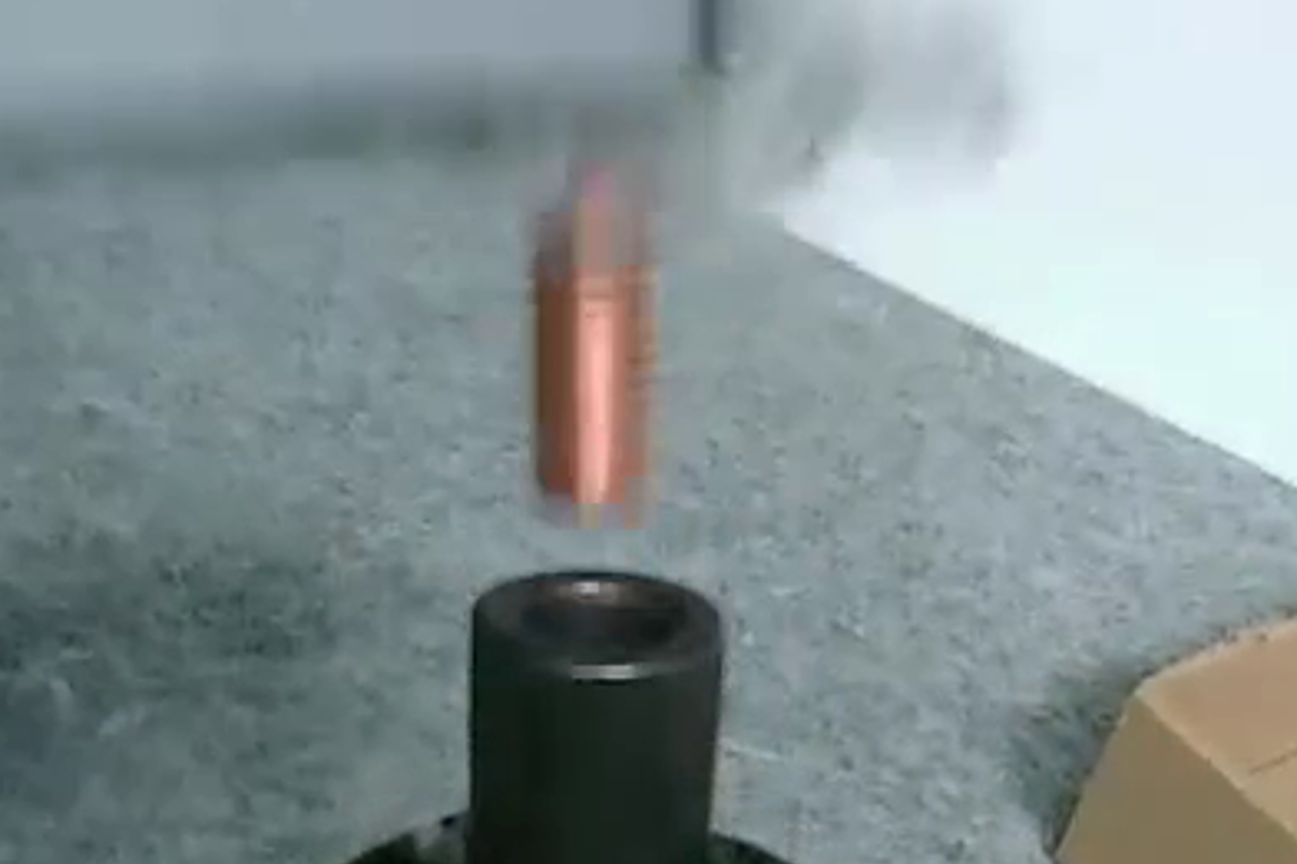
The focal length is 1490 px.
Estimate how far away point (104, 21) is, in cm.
6.5
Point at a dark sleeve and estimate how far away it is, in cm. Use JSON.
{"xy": [597, 819], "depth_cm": 11.2}
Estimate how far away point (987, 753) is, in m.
0.342
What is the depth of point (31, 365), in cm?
40.3
